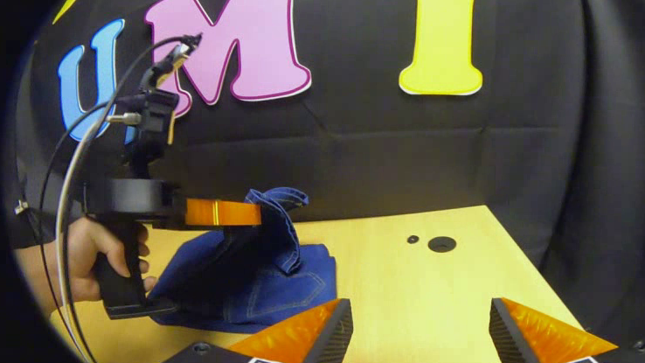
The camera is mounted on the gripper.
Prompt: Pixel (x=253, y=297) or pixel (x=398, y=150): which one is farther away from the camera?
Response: Farther: pixel (x=398, y=150)

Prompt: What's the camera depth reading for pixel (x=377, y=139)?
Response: Estimated at 0.524 meters.

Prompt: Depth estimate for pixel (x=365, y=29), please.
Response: It's 0.426 meters away.

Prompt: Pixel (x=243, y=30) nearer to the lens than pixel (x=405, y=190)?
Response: yep

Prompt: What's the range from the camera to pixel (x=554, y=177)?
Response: Its depth is about 0.488 meters.

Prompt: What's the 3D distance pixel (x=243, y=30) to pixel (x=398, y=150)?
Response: That's roughly 0.409 meters.

